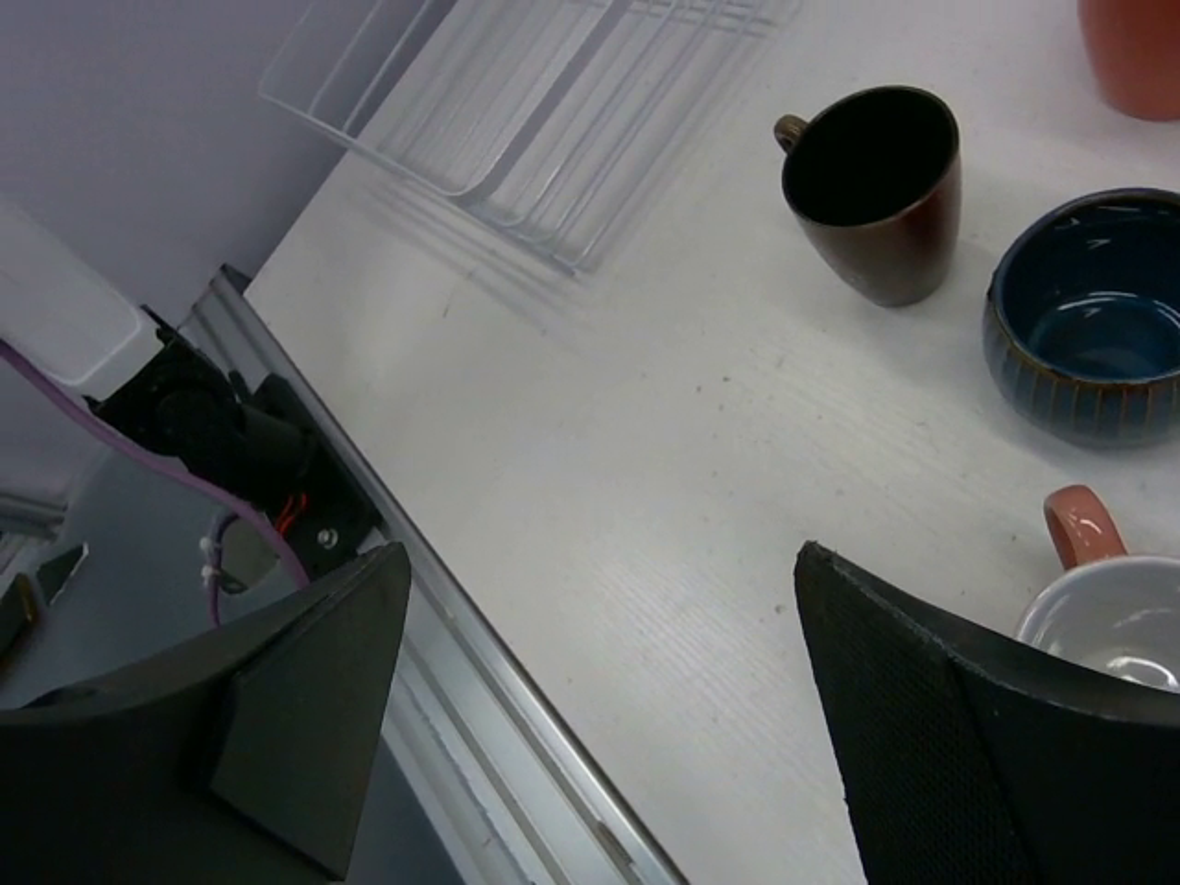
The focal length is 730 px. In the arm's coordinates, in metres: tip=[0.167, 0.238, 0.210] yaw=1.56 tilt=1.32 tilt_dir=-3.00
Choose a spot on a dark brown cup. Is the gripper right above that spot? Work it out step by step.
Dark brown cup: at (871, 170)
Where the gripper would land: (843, 653)
Error right in the image ≈ 0.050 m
Error up in the image ≈ 0.198 m
Image right, in the arm's axes = (cos(yaw), sin(yaw)) = (cos(1.56), sin(1.56)) = (0.011, 1.000)
Image up, in the arm's axes = (-sin(yaw), cos(yaw)) = (-1.000, 0.011)
Move = error right * image right + error up * image up = 0.050 * (0.011, 1.000) + 0.198 * (-1.000, 0.011) = (-0.197, 0.052) m
Goal = tip + move = (0.167, 0.238) + (-0.197, 0.052) = (-0.030, 0.290) m
Length of the move = sqrt((-0.197)^2 + 0.052^2) = 0.204 m
Lined up (within 0.02 m)? 0.204 >= 0.02, so no
